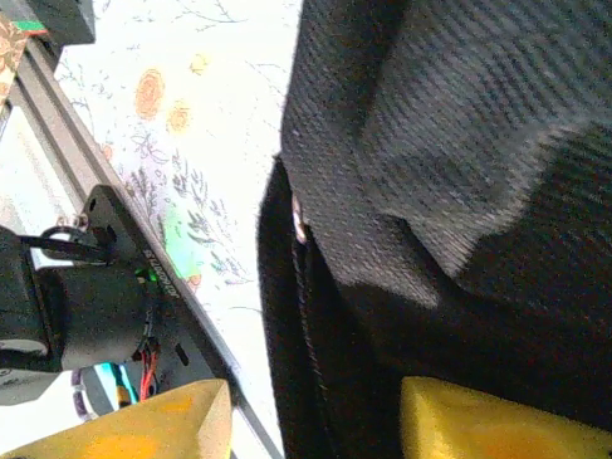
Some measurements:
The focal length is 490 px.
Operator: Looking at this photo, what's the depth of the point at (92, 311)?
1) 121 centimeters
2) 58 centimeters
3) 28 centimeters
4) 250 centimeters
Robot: 3)
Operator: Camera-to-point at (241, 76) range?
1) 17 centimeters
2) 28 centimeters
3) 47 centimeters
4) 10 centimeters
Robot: 2)
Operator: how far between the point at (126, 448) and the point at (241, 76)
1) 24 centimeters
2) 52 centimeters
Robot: 1)
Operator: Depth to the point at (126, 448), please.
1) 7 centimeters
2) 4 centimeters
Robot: 1)
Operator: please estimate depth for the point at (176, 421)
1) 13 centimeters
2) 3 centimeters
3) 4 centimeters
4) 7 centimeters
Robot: 4)
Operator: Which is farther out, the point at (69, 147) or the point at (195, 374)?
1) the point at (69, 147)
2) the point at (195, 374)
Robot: 1)
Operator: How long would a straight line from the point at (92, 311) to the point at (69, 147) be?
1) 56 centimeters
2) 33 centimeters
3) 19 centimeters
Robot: 3)
